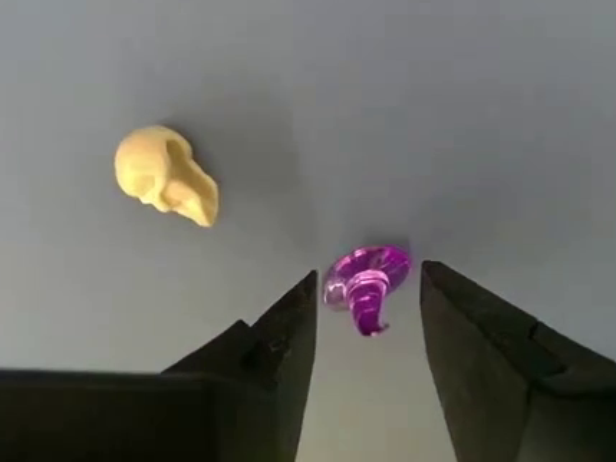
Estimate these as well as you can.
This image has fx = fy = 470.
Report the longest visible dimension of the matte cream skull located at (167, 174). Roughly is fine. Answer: around 2 centimetres
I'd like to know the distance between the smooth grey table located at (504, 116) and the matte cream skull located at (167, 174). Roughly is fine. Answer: around 7 centimetres
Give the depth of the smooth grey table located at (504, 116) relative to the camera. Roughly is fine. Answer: around 10 centimetres
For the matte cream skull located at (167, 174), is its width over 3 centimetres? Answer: no
